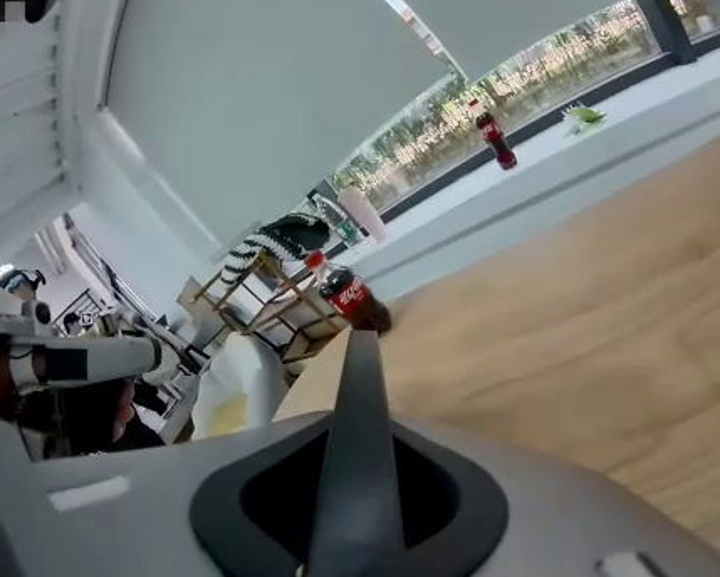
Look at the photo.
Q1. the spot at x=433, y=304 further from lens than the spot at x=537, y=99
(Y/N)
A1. N.

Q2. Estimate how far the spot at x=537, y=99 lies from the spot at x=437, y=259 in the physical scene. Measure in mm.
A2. 772mm.

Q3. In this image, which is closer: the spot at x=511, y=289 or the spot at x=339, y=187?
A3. The spot at x=511, y=289.

